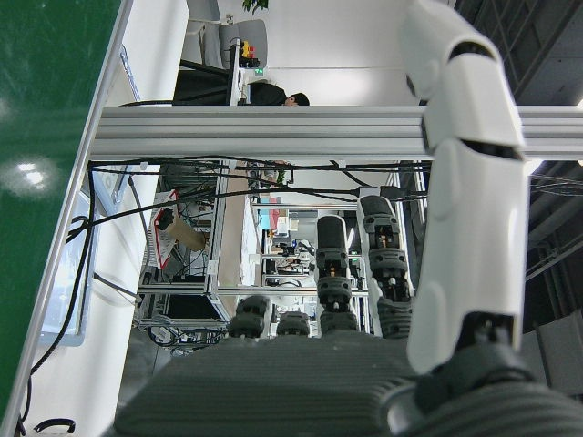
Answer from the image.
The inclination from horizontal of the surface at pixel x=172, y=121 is 87 deg.
